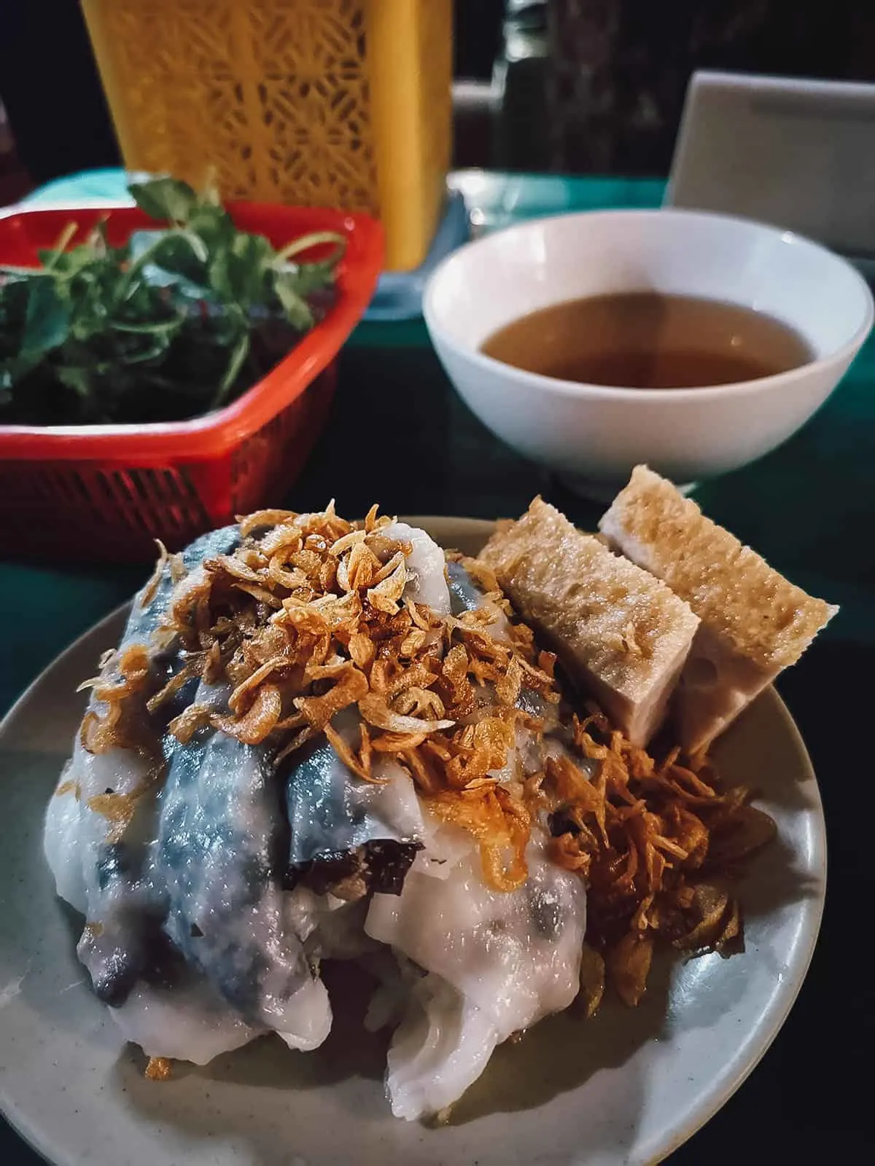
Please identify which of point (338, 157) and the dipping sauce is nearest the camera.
dipping sauce

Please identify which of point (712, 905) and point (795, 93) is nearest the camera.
point (712, 905)

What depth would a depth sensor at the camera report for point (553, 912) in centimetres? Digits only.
21.9

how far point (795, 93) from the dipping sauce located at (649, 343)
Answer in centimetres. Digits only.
13.3

